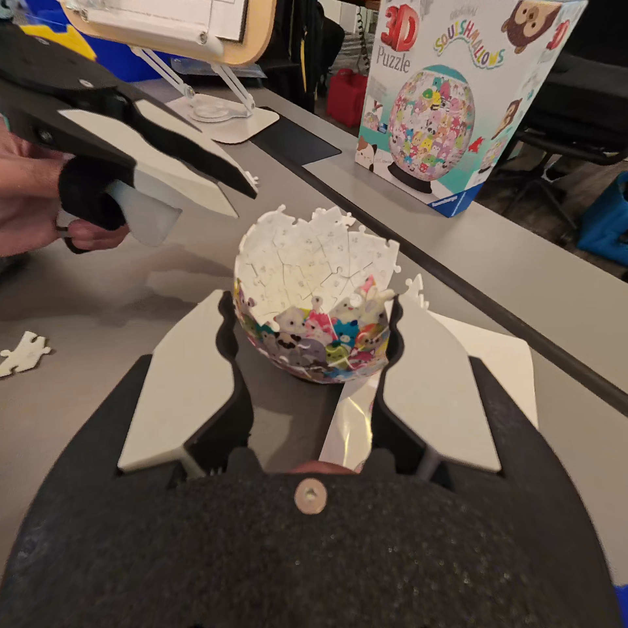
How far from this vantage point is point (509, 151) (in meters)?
1.880

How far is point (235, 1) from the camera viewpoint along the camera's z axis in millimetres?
324

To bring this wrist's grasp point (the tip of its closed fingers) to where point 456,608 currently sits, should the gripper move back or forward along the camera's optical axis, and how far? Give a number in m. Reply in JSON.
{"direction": "back", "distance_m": 0.105}

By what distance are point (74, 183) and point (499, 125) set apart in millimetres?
369

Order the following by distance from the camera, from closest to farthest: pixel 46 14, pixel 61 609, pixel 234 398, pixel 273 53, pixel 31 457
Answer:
pixel 61 609, pixel 234 398, pixel 31 457, pixel 46 14, pixel 273 53

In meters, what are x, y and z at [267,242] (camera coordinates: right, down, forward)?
(-0.030, -0.047, 0.173)

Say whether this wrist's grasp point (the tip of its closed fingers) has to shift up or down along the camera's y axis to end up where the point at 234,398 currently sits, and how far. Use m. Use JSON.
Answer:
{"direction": "down", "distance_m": 0.033}

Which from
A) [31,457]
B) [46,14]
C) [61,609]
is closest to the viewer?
[61,609]

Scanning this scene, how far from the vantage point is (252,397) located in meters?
0.204

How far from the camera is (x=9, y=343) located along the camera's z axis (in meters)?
0.218

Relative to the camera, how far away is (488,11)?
0.784ft

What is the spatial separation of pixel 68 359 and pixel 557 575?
29.3 cm

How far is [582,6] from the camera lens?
0.727 ft

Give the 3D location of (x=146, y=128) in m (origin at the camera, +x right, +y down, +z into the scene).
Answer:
(-0.108, -0.120, 0.170)

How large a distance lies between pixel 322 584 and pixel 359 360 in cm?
10.6

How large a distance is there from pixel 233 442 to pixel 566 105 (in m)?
1.741

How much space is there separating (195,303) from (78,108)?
0.495 feet

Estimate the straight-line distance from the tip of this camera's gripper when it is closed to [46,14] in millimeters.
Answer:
1010

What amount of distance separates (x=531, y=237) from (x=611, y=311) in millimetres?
123

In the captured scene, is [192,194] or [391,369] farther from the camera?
[192,194]

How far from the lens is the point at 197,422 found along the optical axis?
0.066m

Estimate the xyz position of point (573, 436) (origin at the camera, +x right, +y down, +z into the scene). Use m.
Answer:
(0.197, 0.093, 0.200)

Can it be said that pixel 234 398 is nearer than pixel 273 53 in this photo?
Yes

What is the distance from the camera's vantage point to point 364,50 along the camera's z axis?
2.580 meters

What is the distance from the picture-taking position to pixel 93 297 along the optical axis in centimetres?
25.1

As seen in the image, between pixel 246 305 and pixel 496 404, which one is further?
pixel 246 305

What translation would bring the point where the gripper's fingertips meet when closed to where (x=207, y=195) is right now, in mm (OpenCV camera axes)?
(-62, -60, 13)
